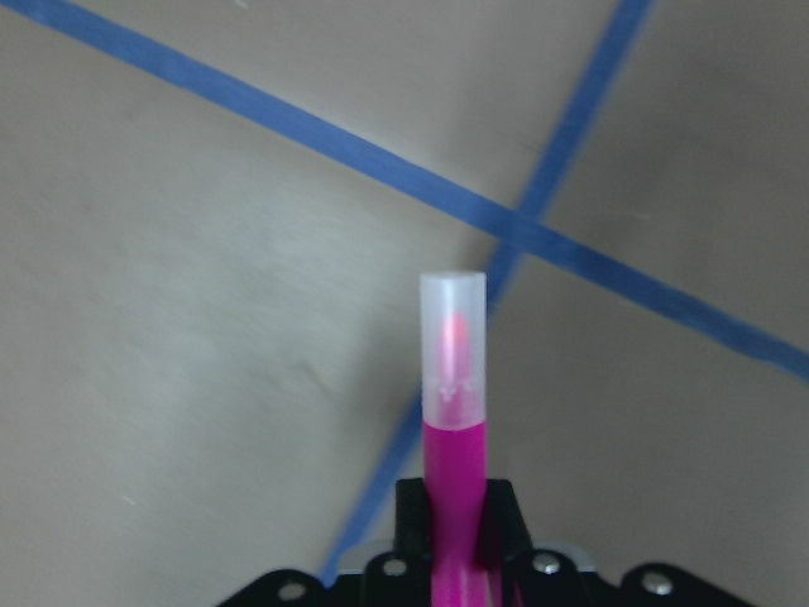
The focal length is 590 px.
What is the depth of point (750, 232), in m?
0.195
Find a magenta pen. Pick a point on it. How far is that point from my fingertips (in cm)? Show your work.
Where the fingertips would meet: pixel (453, 516), depth ~ 16.0 cm
Magenta pen: pixel (453, 296), depth ~ 13.8 cm
Ahead = object depth - fingertip depth = 13.8 - 16.0 = -2.2 cm
Right of the fingertips ~ -0.2 cm
Down from the fingertips ~ -6.0 cm
Distance = sqrt(ahead**2 + right**2 + down**2) = sqrt((-2.2)**2 + (-0.2)**2 + (-6.0)**2) = 6.4 cm
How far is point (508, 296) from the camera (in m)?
0.199
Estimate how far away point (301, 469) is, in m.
0.211
